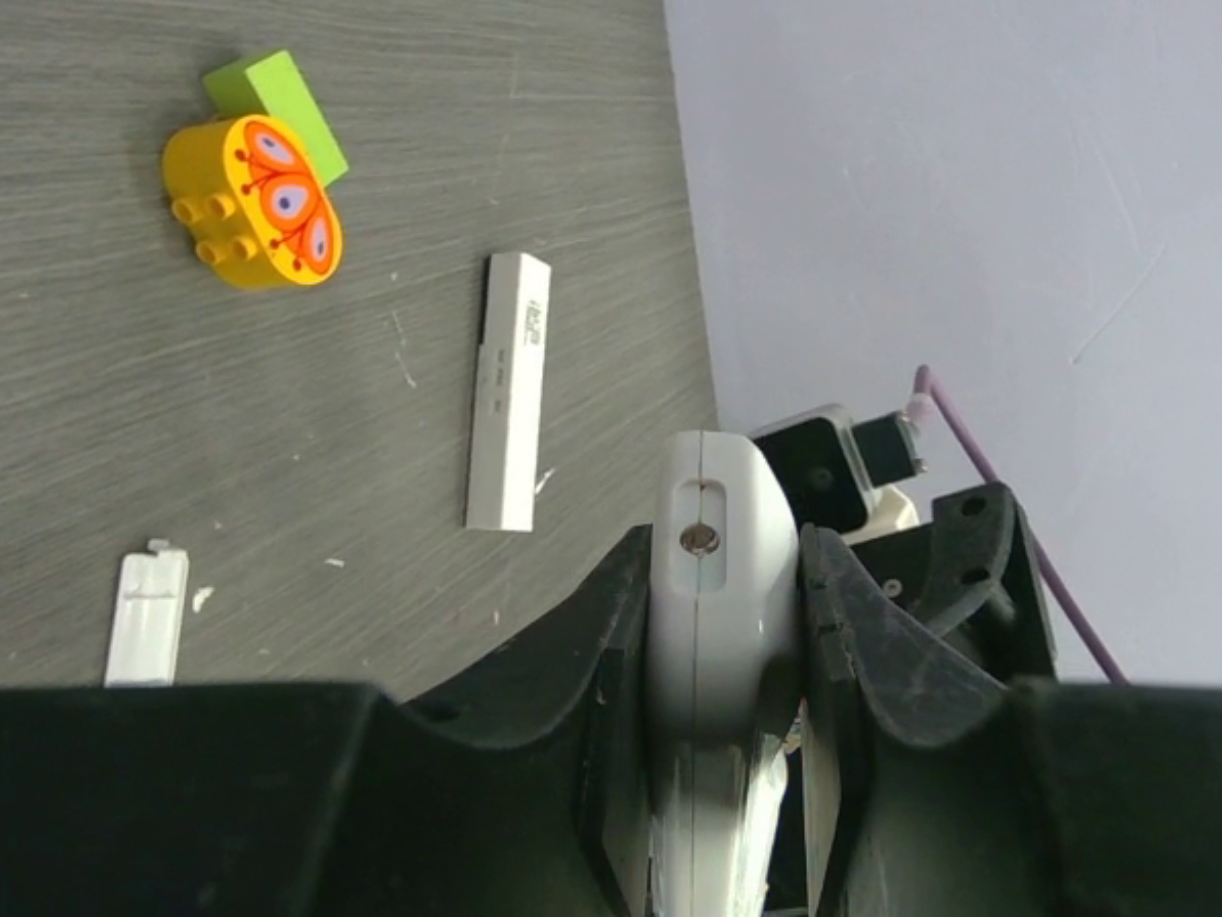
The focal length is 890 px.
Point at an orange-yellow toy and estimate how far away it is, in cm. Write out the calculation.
Location: (248, 195)
Edges: (194, 233), (316, 175)
Apparent size = √((316 - 194)² + (233 - 175)²) = 135 px
Actual size ≈ 4.8 cm
Depth = focal length × actual size / apparent size = 890 × 4.8 / 135 = 31.6 cm
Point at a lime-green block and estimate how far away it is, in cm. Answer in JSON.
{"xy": [258, 86], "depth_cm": 32.6}
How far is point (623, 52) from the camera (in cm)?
64.6
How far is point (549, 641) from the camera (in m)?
0.09
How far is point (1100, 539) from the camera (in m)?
0.76
